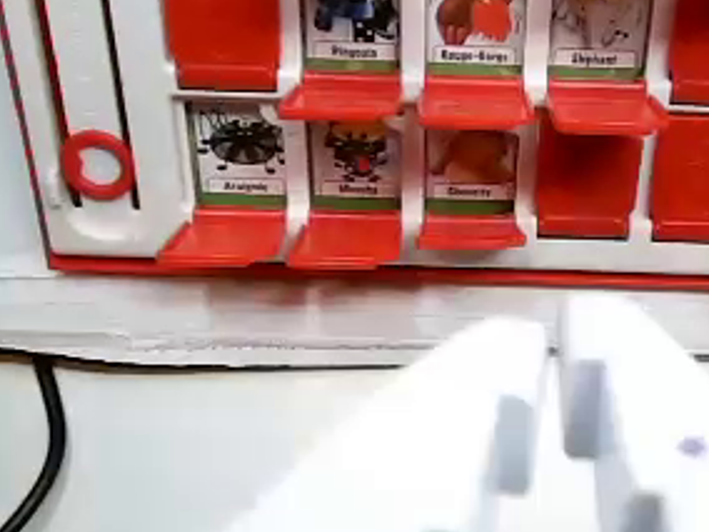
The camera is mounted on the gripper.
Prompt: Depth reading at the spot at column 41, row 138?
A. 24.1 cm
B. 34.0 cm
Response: A

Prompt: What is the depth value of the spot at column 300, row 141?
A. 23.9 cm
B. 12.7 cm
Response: A

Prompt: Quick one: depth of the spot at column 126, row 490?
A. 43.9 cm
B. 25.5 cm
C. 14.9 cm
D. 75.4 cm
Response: B

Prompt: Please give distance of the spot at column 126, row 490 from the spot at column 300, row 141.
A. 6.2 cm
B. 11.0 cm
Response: B

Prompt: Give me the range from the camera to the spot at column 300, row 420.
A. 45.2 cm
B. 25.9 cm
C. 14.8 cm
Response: B

